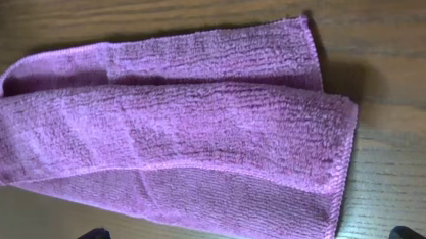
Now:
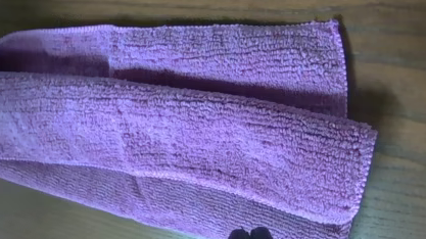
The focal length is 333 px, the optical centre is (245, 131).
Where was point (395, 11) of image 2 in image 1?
[345, 2]
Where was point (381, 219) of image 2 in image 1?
[358, 199]
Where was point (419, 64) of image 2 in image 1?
[373, 49]
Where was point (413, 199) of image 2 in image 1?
[384, 177]
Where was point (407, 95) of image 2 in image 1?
[366, 79]
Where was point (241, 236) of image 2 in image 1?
on the gripper
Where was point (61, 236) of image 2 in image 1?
out of view
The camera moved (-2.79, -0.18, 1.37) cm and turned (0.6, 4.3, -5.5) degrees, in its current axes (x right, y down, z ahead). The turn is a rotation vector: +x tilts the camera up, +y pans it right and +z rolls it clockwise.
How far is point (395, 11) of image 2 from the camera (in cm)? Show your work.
In image 1: (345, 2)
Lens distortion: small
Without the rotation = (345, 2) rotated by (-0.6, -4.3, 5.5) degrees = (329, 17)
Parallax in x = 329 - 395 = -66 px
Pixels from centre = 329 - 245 = 84 px
Depth = (focal length · move right - pixels from centre · move ahead) / parallax = (333 · (-2.79) - 84 · 1.37) / (-66) = (-929.07 - 115.08) / (-66) = -1044.15 / (-66) = 15.8 cm
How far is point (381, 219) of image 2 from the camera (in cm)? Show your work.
In image 1: (358, 199)
Lens distortion: small
Without the rotation = (358, 199) rotated by (-0.6, -4.3, 5.5) degrees = (324, 210)
Parallax in x = 324 - 381 = -57 px
Pixels from centre = 324 - 245 = 79 px
Depth = (focal length · move right - pixels from centre · move ahead) / parallax = (333 · (-2.79) - 79 · 1.37) / (-57) = (-929.07 - 108.23) / (-57) = -1037.3 / (-57) = 18.2 cm
